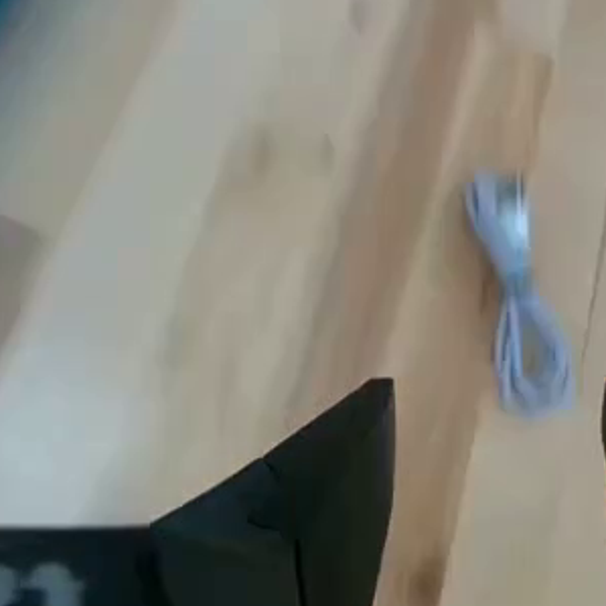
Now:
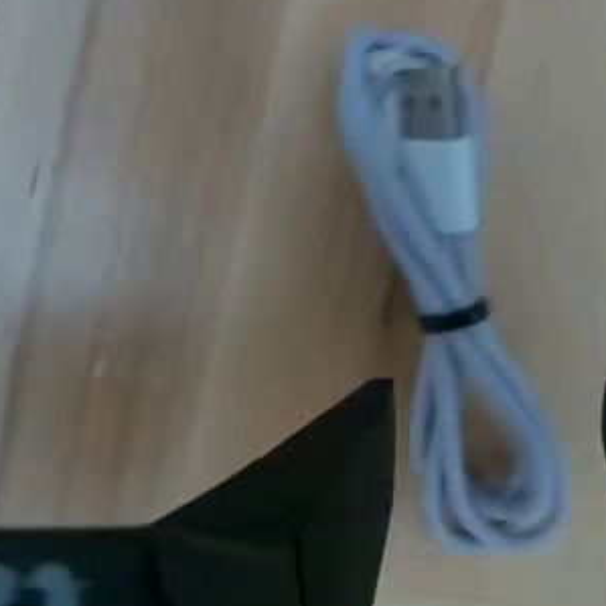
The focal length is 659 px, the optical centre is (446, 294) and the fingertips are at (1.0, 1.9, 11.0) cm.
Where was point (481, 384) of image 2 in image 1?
[532, 314]
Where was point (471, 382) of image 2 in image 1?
[527, 314]
